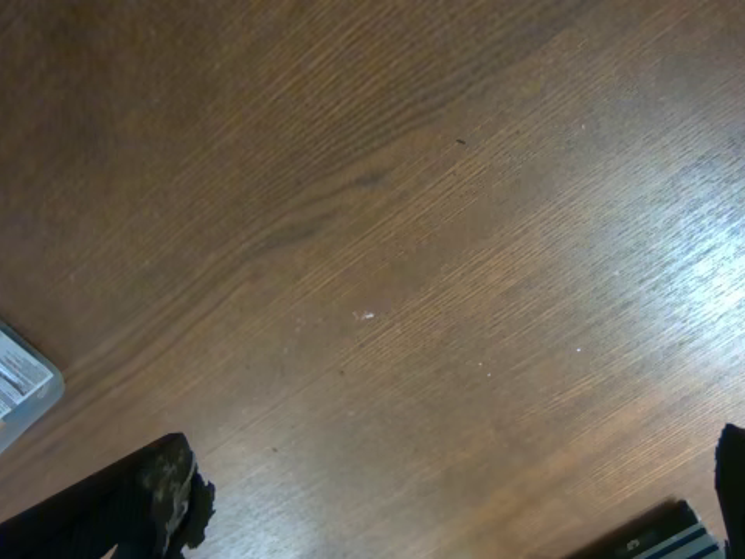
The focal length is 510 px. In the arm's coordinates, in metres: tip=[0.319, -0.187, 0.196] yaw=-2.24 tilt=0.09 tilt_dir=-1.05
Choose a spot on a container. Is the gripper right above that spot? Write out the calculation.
Container: at (3, 385)
Where the gripper would land: (426, 218)
Gap right in the image: about -0.237 m
Gap up in the image: about -0.086 m
Image right, in the arm's axes = (cos(yaw), sin(yaw)) = (cos(-2.24), sin(-2.24)) = (-0.620, -0.784)
Image up, in the arm's axes = (-sin(yaw), cos(yaw)) = (0.784, -0.620)
Move = gap right * image right + gap up * image up = -0.237 * (-0.620, -0.784) + (-0.086) * (0.784, -0.620) = (0.080, 0.239) m
New position = tip + move = (0.319, -0.187) + (0.080, 0.239) = (0.399, 0.052) m
Distance to move = sqrt(0.080^2 + 0.239^2) = 0.252 m
Lined up (within 0.02 m)? 0.252 >= 0.02, so no
